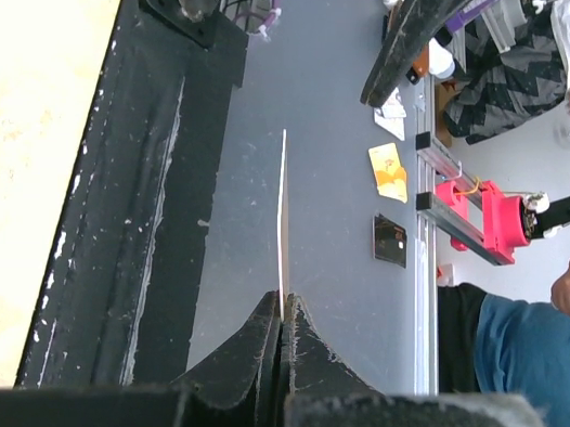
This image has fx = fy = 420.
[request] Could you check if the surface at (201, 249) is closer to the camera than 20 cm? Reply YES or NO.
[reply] NO
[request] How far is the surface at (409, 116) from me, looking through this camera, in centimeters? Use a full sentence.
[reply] The estimated depth of the surface at (409, 116) from the camera is 71.5 cm.
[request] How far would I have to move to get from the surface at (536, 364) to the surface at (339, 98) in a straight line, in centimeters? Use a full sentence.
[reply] The surface at (339, 98) lies at a distance from the surface at (536, 364) of about 71.5 cm.
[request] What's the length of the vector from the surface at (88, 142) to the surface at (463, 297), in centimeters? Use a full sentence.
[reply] The real-world distance between the surface at (88, 142) and the surface at (463, 297) is approximately 100.7 cm.
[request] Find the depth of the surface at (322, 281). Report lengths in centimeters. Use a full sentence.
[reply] The camera is separated from the surface at (322, 281) by 46.7 cm.
